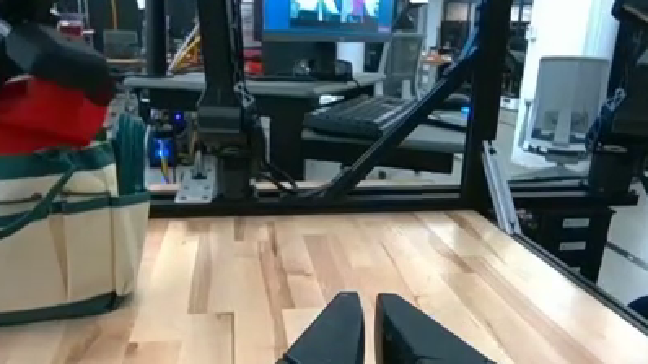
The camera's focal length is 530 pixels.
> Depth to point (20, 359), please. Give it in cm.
It's 33.9 centimetres away.
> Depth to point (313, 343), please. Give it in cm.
It's 7.9 centimetres away.
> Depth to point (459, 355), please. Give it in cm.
It's 7.4 centimetres away.
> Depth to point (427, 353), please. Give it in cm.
It's 7.5 centimetres away.
